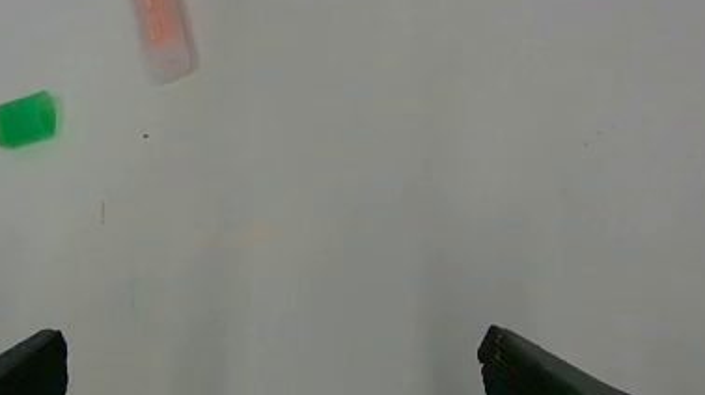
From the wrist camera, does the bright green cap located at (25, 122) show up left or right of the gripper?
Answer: left
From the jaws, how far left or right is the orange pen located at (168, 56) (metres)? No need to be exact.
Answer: left by 0.06 m
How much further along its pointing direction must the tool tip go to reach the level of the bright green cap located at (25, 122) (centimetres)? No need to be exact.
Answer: ~23 cm
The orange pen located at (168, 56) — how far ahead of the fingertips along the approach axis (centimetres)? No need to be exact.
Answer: ~25 cm
